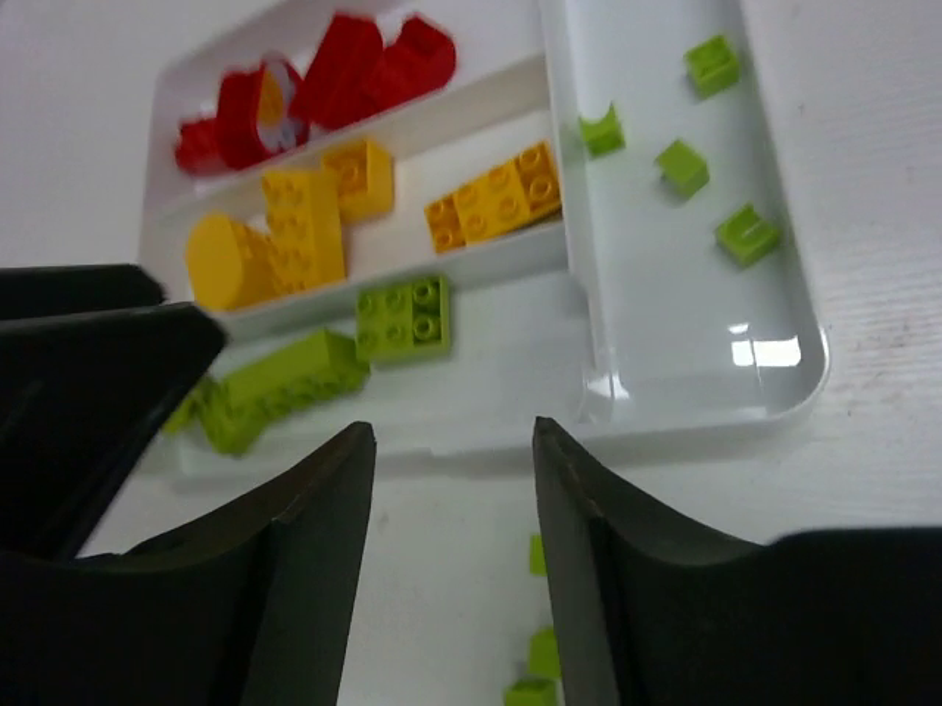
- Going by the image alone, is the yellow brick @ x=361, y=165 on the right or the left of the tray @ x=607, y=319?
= left
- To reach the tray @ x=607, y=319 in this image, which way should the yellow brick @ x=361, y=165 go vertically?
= down
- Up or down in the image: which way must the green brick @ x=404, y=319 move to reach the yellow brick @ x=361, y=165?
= up
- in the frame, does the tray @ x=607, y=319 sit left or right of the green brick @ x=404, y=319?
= right
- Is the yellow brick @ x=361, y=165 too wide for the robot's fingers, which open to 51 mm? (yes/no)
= No
